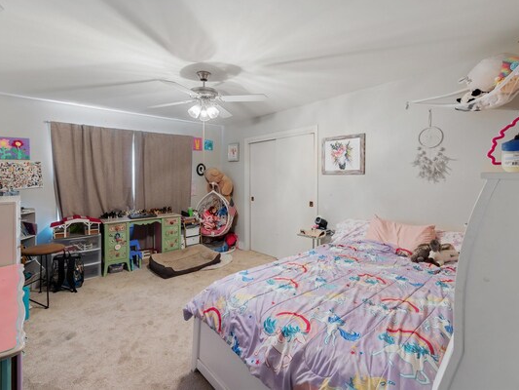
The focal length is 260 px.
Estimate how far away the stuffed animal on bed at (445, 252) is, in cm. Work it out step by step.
Edge pixels: (429, 254), (458, 254)
Real size ≈ 24.6 cm
Size in the image = 458 − 429 = 29 px
Depth = focal length × real size ÷ size in the image = 260 × 24.6 ÷ 29 = 220.6 cm
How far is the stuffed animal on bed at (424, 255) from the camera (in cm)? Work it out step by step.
Edge pixels: (411, 260), (436, 260)
Real size ≈ 21.0 cm
Size in the image = 436 − 411 = 25 px
Depth = focal length × real size ÷ size in the image = 260 × 21.0 ÷ 25 = 218.4 cm
